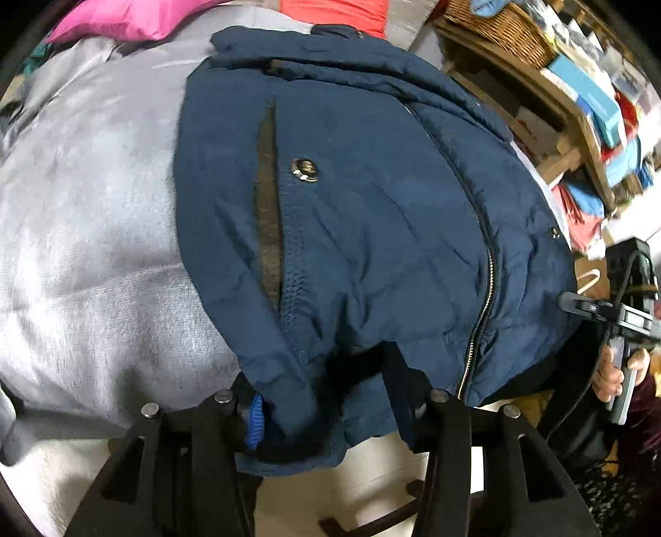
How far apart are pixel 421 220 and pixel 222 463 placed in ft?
0.507

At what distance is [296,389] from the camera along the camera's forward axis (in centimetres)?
9.2

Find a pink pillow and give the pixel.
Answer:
(123, 20)

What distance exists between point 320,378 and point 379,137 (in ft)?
0.565

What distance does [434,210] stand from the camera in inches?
6.06

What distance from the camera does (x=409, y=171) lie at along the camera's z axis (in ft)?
0.527

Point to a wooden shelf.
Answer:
(578, 115)

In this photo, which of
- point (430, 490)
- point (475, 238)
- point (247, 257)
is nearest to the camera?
point (430, 490)

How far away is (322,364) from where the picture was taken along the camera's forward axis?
0.343ft

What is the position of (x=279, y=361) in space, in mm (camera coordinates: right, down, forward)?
(-19, 29, 89)

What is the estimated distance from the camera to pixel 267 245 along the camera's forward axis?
0.106 meters

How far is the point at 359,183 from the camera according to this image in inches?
5.57

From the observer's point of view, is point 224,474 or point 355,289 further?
point 355,289

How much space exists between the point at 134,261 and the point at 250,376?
7.8 cm

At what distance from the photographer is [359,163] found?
0.151 m

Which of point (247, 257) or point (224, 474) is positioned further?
point (247, 257)

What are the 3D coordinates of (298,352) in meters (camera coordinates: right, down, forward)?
(-0.013, 0.028, 0.100)

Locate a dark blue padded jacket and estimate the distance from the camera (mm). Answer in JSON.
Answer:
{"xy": [372, 198], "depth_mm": 139}

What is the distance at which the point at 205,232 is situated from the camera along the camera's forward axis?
99 mm

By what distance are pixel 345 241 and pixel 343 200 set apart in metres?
0.025
